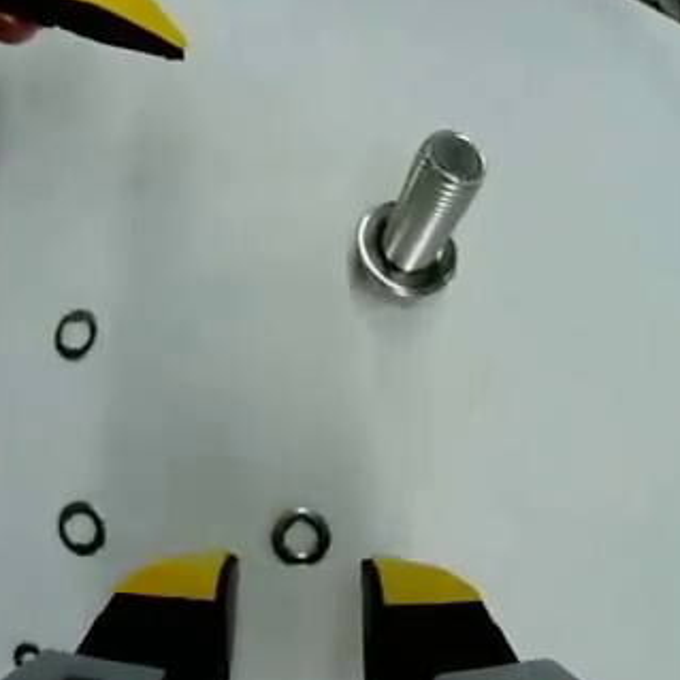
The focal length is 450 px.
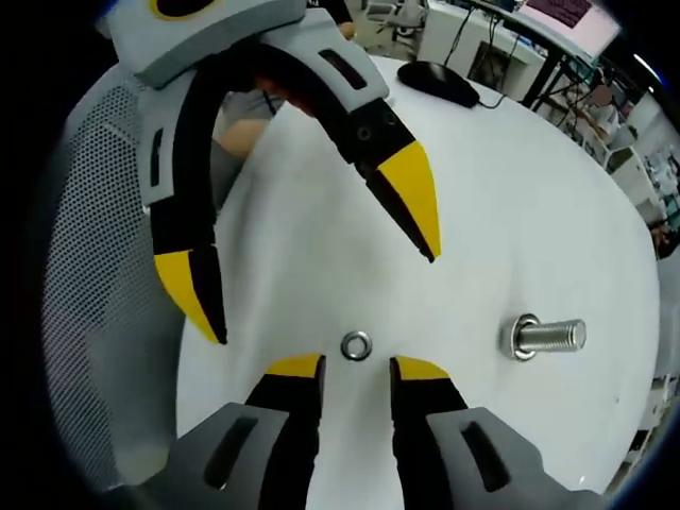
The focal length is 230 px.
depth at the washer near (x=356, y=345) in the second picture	13 centimeters.
